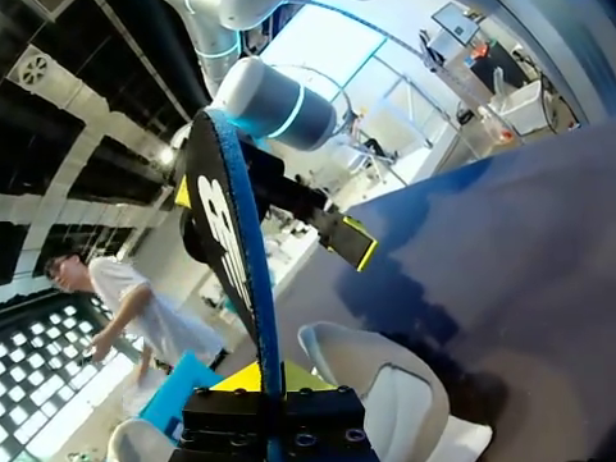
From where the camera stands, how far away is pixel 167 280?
6.18 metres

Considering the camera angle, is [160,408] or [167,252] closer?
[160,408]

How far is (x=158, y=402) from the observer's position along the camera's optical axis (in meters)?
0.36

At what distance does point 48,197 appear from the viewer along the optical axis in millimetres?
3190

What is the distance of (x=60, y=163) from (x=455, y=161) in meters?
5.79

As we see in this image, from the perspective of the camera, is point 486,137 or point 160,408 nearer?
point 160,408

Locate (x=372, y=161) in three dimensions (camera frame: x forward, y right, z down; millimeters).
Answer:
(3686, 914, -981)

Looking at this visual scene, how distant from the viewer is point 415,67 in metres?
2.58

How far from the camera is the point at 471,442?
3.45 inches

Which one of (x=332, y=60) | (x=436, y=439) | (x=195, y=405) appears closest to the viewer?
(x=195, y=405)

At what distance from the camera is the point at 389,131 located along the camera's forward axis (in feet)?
11.31

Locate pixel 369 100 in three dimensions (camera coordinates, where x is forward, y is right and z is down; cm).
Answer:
(312.5, 81.6, -166.9)

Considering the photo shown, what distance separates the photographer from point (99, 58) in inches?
102.66

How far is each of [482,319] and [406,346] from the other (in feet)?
0.26

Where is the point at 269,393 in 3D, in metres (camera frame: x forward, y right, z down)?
(0.076, -0.011, 0.053)

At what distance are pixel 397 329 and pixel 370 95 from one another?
3.41m

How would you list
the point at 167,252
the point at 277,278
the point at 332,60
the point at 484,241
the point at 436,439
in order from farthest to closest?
1. the point at 167,252
2. the point at 332,60
3. the point at 277,278
4. the point at 484,241
5. the point at 436,439

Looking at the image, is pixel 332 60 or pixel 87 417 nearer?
pixel 332 60

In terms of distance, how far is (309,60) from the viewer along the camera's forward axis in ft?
5.54

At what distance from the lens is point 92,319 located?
5.09 meters

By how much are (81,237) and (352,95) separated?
630.8 cm

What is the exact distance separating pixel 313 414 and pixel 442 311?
0.20 meters

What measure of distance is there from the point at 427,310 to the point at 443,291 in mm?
25
